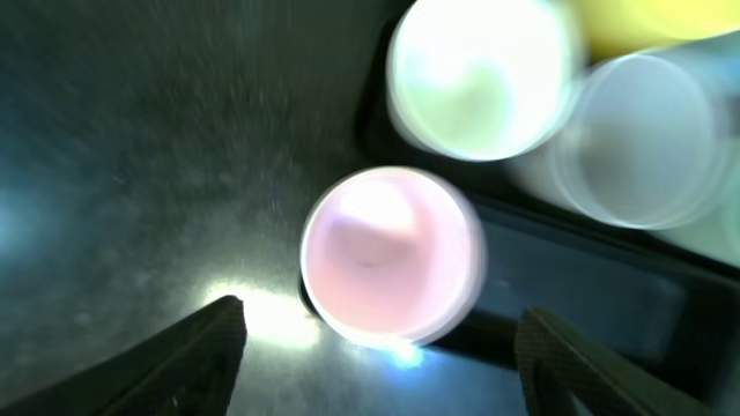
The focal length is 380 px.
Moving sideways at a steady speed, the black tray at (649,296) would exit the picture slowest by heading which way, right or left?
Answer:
Left
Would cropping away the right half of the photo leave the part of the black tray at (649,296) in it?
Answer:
No
